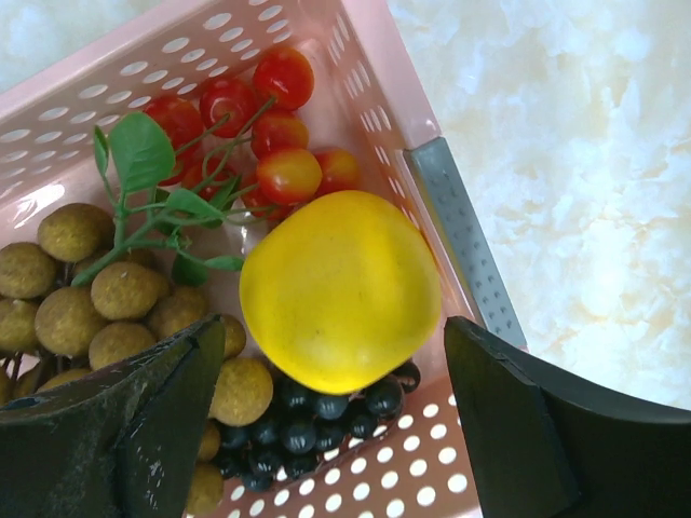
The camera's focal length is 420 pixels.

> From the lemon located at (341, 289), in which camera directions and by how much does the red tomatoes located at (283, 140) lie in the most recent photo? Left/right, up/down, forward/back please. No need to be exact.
2 cm left / 6 cm up / 3 cm forward.
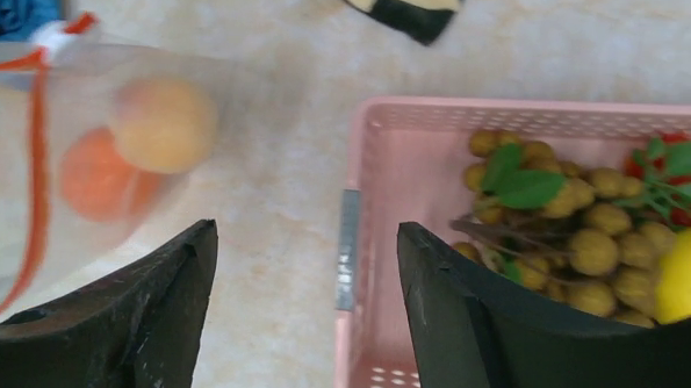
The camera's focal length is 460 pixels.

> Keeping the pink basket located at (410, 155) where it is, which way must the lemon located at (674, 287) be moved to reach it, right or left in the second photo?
Left.
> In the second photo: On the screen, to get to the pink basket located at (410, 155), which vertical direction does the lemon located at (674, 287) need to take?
Up.
